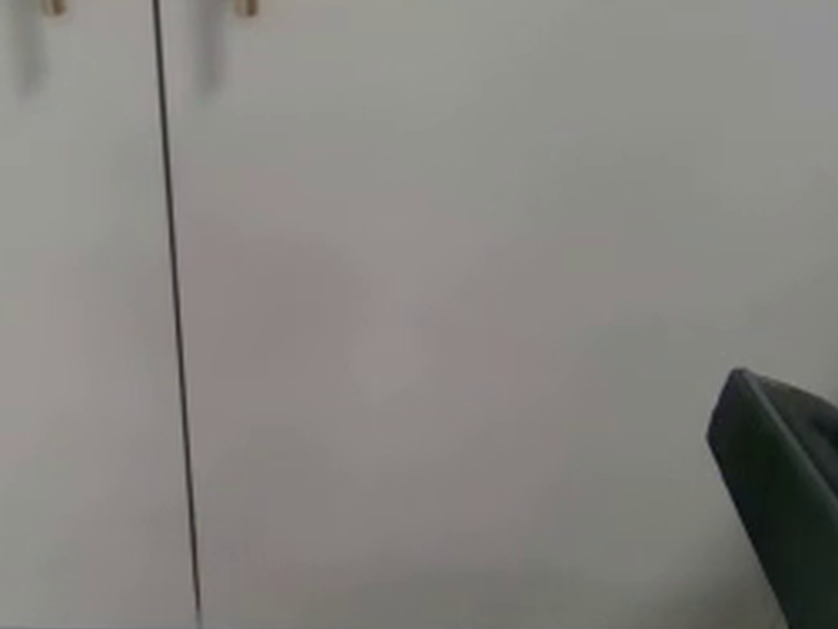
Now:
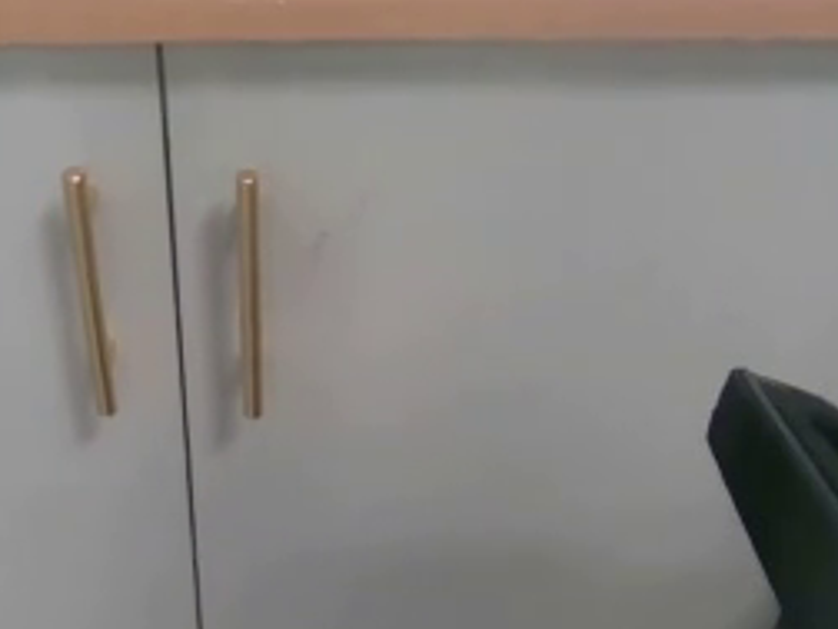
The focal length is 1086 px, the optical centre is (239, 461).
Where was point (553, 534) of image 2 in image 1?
[627, 236]
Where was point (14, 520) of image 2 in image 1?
out of view
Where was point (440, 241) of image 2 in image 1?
out of view
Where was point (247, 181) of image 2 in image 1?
out of view
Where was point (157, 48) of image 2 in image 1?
out of view
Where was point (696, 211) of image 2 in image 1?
out of view
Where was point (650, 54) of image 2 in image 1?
out of view
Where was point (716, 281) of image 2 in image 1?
out of view
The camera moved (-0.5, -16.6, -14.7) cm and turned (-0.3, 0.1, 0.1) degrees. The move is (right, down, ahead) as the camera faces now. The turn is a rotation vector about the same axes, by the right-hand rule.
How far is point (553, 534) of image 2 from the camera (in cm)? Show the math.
In image 1: (627, 236)
Lens distortion: small
Without the rotation = (627, 236) rotated by (0.3, -0.1, -0.1) degrees = (625, 230)
Disparity in y = 230 - 534 = -304 px
Pixels from centre = 230 - 461 = -231 px
Depth = (focal length * move down - pixels from centre * move ahead) / disparity = (1086 * (-16.6) - (-231) * (-14.7)) / (-304) = (-18027.6 - 3395.7) / (-304) = -21423.3 / (-304) = 70.5 cm
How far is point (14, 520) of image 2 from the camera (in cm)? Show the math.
In image 1: out of view, so can't triangulate
Depth by eye ≈ 70.3 cm
